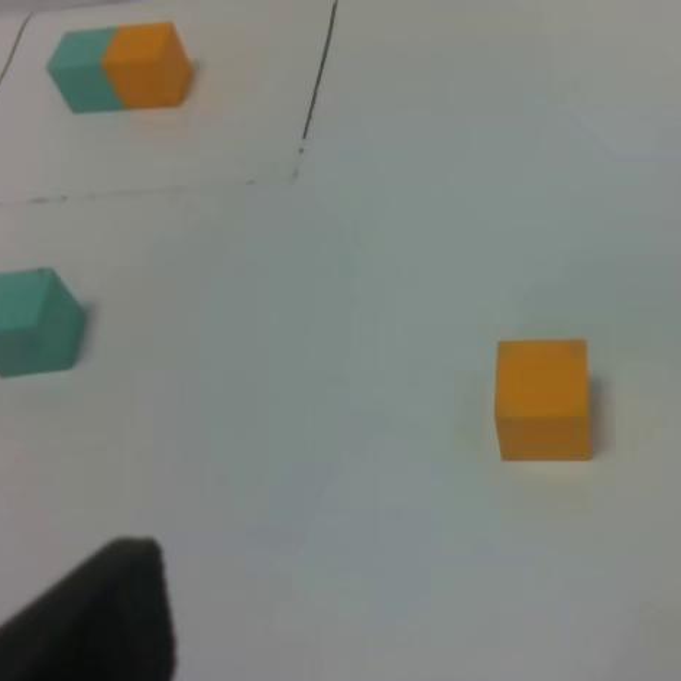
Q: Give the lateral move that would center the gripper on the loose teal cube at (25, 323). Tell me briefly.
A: Close to 19.8 centimeters to the left.
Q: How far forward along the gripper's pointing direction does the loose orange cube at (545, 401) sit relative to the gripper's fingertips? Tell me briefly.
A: 24.1 centimeters forward.
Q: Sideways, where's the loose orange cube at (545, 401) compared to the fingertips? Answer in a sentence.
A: I'd say 5.3 centimeters to the right.
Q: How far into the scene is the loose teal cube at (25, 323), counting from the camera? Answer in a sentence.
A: I'd estimate 44.6 centimeters.
